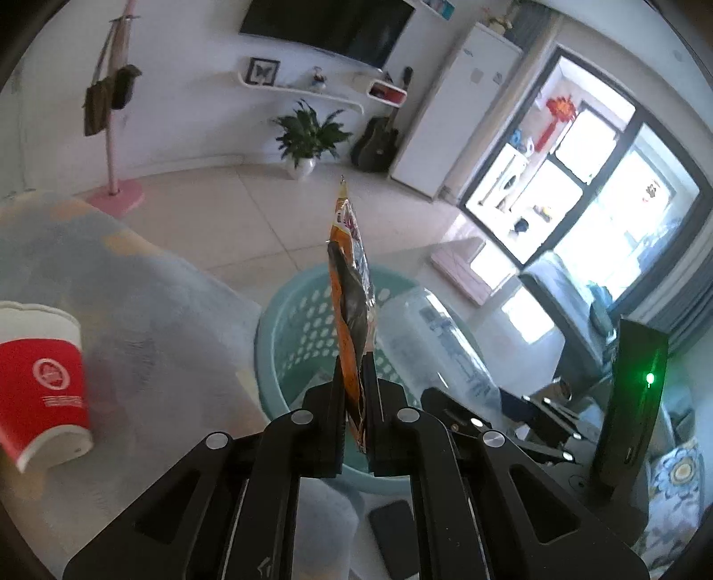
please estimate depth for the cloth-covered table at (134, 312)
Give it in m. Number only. 0.11
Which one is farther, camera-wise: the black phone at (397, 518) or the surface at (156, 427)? black phone at (397, 518)
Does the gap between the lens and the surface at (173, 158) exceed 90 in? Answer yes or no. no
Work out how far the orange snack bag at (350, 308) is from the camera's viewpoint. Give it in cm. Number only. 10
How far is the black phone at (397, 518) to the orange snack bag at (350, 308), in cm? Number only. 41
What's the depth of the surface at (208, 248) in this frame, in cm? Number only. 105
